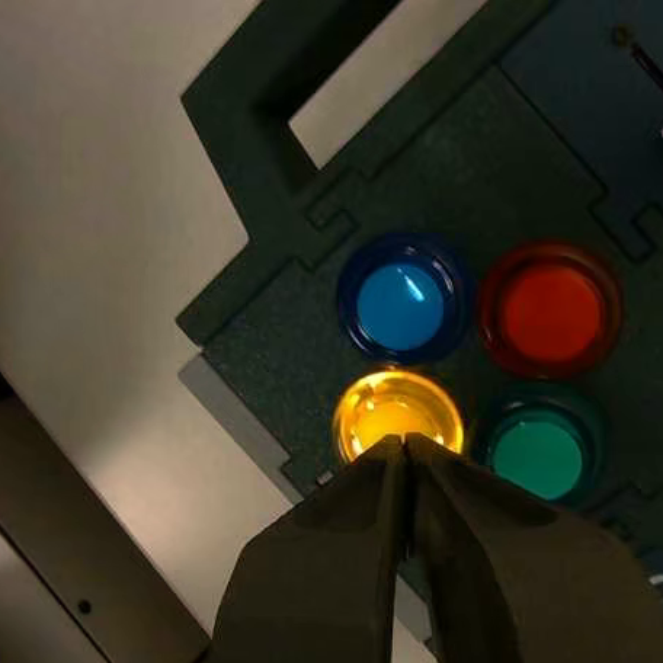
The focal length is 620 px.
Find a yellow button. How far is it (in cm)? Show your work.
Pixel: (399, 412)
Opposite edges: (334, 417), (457, 407)
Span in the image = √((457 - 334)² + (417 - 407)²) = 123 px
Physical span ≈ 3.1 cm
Distance = focal length · physical span / span in the image = 620 · 3.1 / 123 = 15.6 cm
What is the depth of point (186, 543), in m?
0.276
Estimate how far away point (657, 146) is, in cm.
13.1
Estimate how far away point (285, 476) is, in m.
0.166
